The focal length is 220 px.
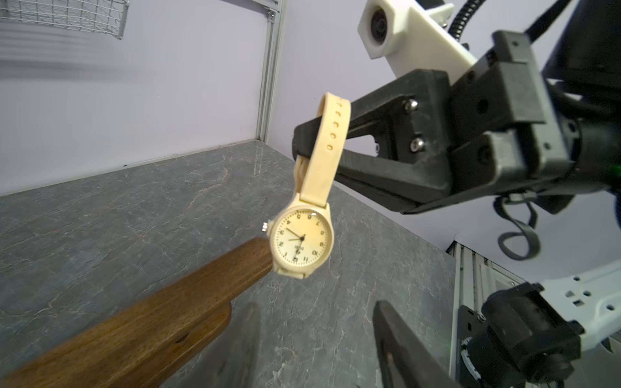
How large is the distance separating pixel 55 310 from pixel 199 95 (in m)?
0.509

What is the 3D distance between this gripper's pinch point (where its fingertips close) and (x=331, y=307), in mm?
288

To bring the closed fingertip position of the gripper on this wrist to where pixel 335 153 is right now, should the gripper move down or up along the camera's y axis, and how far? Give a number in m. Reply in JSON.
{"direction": "up", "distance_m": 0.066}

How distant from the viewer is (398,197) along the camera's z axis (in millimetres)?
106

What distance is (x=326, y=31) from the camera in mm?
611

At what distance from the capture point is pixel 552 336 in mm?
231

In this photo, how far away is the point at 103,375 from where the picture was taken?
17.0 cm

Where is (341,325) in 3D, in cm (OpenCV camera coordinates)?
(4.4, 19.2, 33.4)

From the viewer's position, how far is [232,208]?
18.88 inches

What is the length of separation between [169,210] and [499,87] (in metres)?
0.497

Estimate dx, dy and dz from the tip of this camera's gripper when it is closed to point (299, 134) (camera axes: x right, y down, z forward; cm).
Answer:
(-0.6, -7.6, 1.0)

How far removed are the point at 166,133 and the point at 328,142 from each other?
24.59 inches

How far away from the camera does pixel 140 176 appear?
480mm

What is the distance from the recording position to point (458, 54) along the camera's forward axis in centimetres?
11.1

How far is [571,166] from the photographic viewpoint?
0.091 meters

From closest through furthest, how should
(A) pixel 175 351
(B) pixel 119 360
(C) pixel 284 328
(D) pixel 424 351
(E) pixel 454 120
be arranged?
1. (D) pixel 424 351
2. (E) pixel 454 120
3. (B) pixel 119 360
4. (A) pixel 175 351
5. (C) pixel 284 328

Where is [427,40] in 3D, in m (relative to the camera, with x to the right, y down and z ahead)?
(0.064, -0.080, 0.123)

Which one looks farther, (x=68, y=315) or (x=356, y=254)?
(x=356, y=254)

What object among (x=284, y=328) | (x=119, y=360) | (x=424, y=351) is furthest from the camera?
(x=284, y=328)

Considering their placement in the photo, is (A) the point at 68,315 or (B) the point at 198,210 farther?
(B) the point at 198,210

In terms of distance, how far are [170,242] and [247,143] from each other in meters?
0.451

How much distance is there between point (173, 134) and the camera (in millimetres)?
584

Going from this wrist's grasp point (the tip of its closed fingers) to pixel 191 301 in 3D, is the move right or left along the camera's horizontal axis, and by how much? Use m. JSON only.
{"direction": "left", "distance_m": 0.127}

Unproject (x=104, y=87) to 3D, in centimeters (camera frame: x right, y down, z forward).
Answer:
(-41.8, -19.5, 43.6)

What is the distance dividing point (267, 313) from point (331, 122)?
0.307 meters

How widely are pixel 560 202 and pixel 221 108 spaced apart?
0.733 m

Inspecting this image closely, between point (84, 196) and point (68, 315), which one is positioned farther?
point (84, 196)
